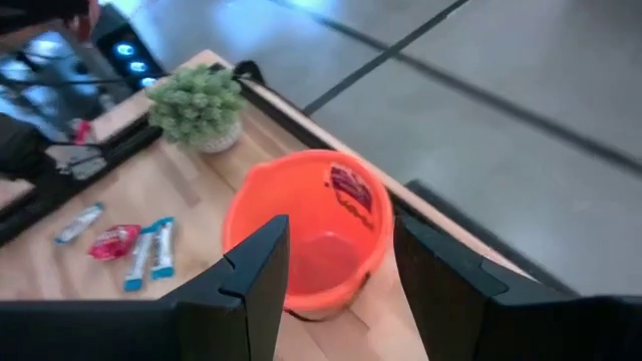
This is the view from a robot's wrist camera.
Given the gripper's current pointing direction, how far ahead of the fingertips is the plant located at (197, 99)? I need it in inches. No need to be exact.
15in
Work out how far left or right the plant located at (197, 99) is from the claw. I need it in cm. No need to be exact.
19cm to the left
